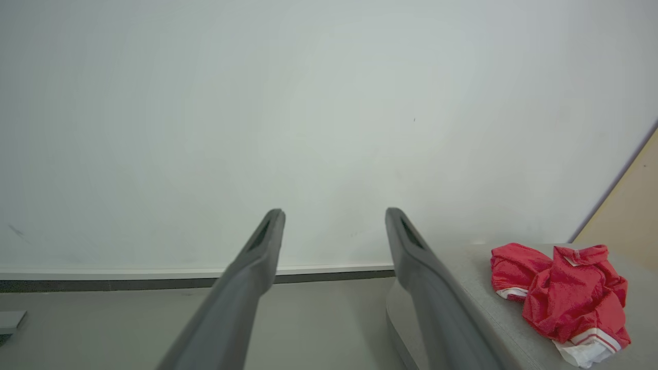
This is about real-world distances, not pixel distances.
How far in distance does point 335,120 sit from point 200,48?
0.32 metres

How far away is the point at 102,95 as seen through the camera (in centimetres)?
44.4

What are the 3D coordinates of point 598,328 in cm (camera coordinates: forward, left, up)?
(36.1, -42.1, -20.6)

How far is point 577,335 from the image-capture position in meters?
0.38

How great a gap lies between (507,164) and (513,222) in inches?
14.20

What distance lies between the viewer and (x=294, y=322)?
71.4 centimetres

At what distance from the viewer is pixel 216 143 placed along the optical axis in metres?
0.55

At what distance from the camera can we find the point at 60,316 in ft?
1.77

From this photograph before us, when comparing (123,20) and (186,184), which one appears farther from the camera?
(186,184)

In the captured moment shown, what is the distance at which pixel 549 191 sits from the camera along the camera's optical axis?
1090 mm

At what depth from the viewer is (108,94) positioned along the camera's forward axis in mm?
446

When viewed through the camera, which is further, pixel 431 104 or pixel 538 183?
pixel 538 183

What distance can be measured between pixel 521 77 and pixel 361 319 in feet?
2.92

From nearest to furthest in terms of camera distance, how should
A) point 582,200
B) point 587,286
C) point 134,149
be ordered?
1. point 587,286
2. point 134,149
3. point 582,200

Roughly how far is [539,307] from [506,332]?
0.07m

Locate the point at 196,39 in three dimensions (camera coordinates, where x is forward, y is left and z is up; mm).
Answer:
(452, 247, 292)

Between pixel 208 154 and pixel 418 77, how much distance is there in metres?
0.55

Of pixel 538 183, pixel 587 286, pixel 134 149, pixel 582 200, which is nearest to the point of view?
pixel 587 286

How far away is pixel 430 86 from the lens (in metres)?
0.65

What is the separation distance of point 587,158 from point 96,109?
171.3cm

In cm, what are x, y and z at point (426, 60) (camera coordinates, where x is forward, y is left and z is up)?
(61.3, -24.2, 34.0)

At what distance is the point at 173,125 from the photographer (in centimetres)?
50.8

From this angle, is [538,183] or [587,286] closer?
[587,286]
